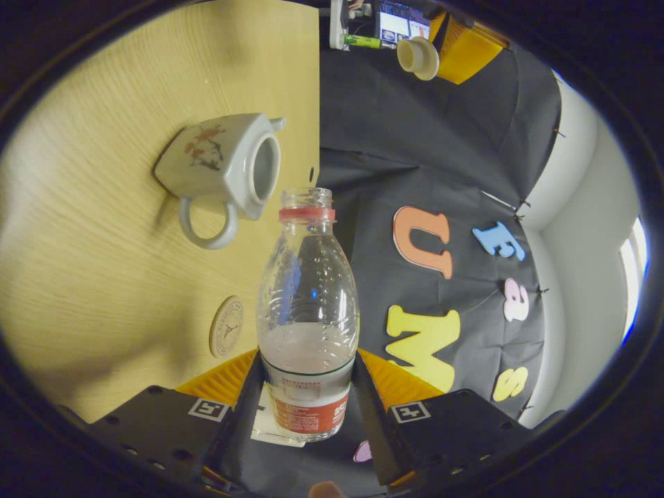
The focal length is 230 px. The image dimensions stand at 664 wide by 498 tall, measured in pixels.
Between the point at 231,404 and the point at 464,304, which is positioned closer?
the point at 231,404

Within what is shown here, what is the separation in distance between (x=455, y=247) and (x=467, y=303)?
0.301 m

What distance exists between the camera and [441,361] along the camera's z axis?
0.631m

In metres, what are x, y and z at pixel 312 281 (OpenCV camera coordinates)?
(-0.009, 0.017, 0.102)

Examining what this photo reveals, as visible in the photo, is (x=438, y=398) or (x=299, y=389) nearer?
(x=438, y=398)

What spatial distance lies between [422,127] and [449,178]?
0.439 metres

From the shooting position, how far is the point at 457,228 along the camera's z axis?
1.003 metres

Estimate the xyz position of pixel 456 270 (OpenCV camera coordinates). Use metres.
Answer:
(0.552, 0.100, 0.865)

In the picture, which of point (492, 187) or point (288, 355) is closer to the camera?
point (288, 355)

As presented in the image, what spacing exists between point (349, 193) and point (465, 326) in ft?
2.670

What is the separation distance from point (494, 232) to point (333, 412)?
4.660ft

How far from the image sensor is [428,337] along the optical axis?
0.677 meters

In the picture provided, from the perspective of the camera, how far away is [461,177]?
1.154 meters

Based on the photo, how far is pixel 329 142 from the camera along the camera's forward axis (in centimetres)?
104.0

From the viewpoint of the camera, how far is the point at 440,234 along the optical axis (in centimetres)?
94.4

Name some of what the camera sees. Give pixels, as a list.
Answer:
- teapot lid [418, 57]
- table [97, 290]
- water bottle [308, 303]
- round coaster [226, 326]

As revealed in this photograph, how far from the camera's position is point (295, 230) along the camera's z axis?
106mm

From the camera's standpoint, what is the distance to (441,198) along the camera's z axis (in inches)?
42.57
